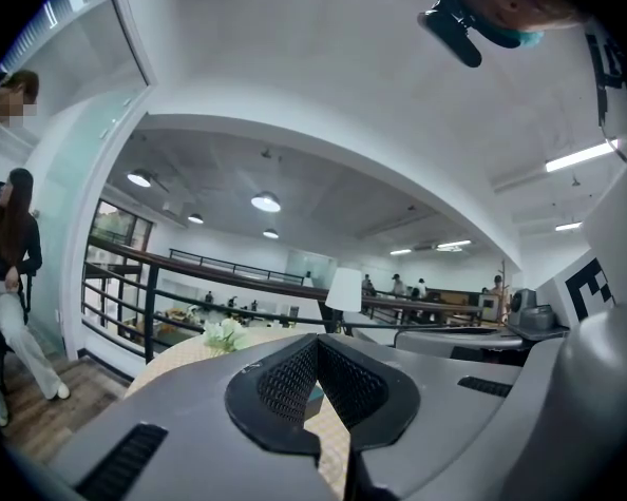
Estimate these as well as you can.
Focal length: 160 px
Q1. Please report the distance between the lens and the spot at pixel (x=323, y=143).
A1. 118.8 centimetres or so.

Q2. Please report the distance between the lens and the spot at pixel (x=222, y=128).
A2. 106.8 centimetres or so.

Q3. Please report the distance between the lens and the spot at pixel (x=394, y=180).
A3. 143.2 centimetres or so.

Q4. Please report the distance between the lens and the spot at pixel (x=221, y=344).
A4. 44.0 centimetres or so.

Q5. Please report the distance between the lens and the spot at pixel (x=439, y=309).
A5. 136.2 centimetres or so.

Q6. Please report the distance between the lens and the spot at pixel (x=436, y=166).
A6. 156.9 centimetres or so.

